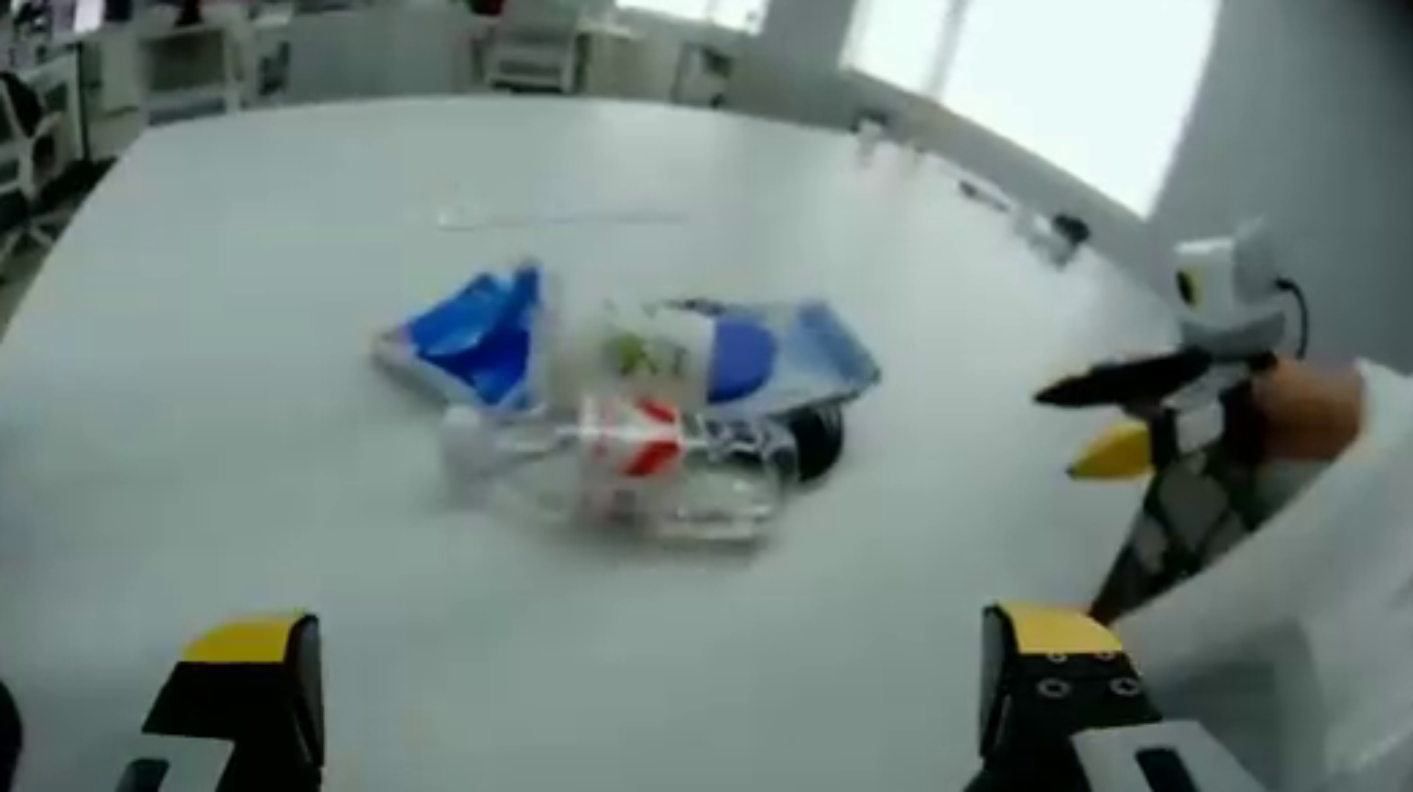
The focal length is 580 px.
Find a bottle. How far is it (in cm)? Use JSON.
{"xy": [622, 464], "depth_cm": 26.1}
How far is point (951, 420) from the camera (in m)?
0.432
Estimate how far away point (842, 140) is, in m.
1.433
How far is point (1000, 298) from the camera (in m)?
0.715
